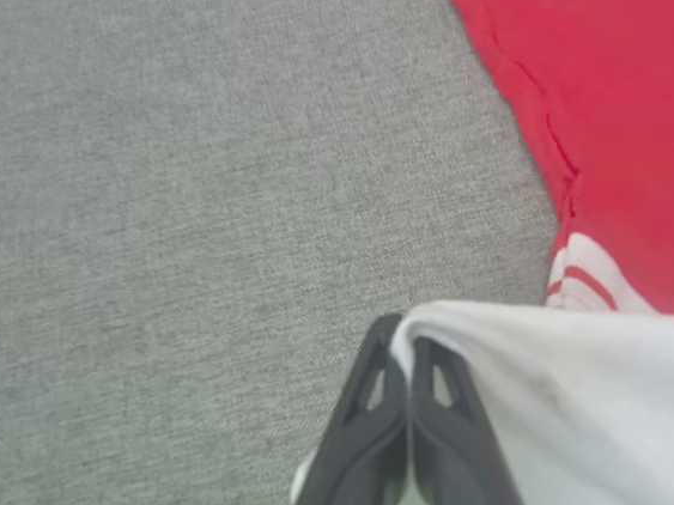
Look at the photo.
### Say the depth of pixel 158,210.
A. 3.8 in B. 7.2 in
B.

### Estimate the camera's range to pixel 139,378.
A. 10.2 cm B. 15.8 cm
B.

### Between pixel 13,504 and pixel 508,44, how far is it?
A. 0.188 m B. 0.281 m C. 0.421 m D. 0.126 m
A.

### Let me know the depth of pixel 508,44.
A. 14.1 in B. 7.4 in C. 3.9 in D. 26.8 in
B.

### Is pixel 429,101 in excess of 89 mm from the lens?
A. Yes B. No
A.

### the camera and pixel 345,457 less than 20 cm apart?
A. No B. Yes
B.

